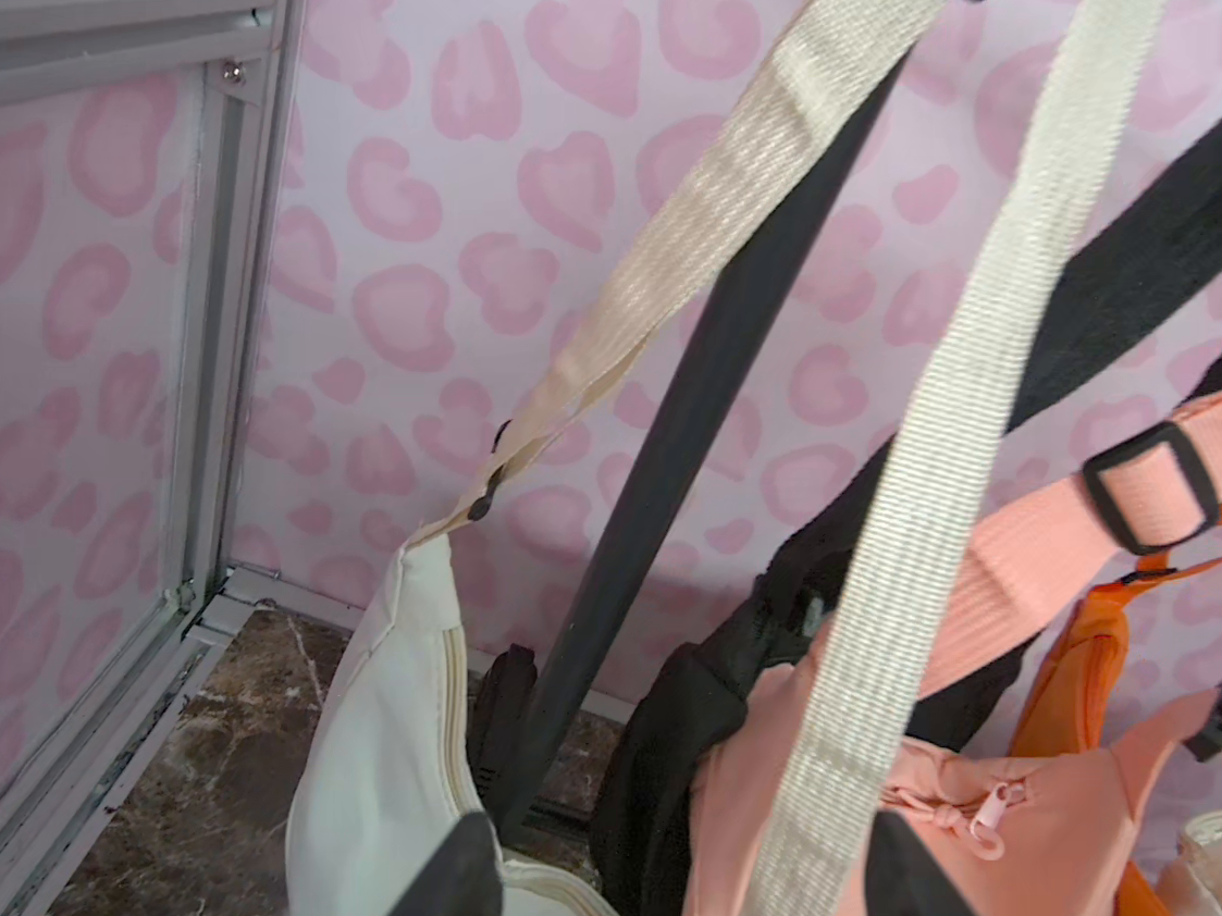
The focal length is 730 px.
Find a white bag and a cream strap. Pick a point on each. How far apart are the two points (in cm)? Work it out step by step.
White bag: pixel (807, 77), depth ≈ 18.0 cm
Cream strap: pixel (902, 572), depth ≈ 17.7 cm
Offset across the image ≈ 11.6 cm
Depth offset = 18.0 - 17.7 = 0.3 cm
Distance = √(offset across the image² + depth offset²) = √(11.6² + 0.3²) = 11.6 cm
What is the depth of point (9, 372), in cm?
33.4
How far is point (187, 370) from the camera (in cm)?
46.6
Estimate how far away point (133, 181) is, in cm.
36.7
